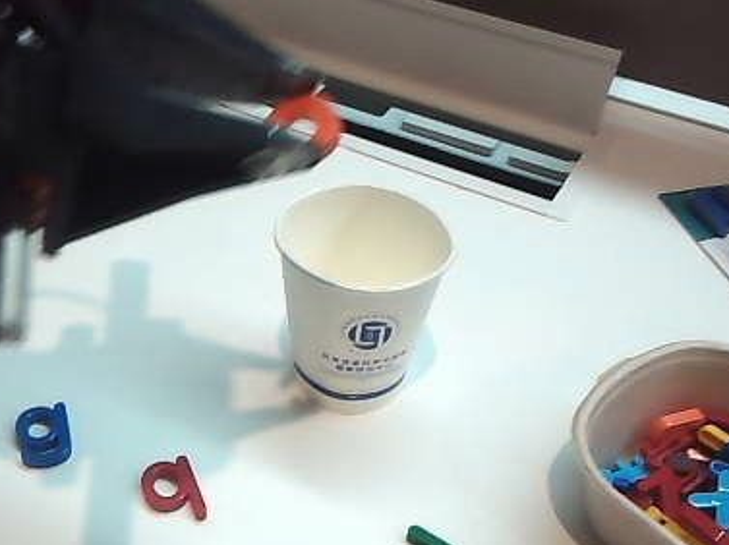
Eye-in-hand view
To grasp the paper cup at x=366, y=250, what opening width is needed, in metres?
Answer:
Somewhere near 0.063m.
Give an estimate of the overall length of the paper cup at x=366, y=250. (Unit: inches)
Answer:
Maybe 3.8in.
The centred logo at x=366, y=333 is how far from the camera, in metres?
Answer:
Its depth is about 0.365m.
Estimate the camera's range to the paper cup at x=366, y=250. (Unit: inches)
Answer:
Depth: 15.9in.
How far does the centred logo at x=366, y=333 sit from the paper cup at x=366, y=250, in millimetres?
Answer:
The distance is about 56mm.
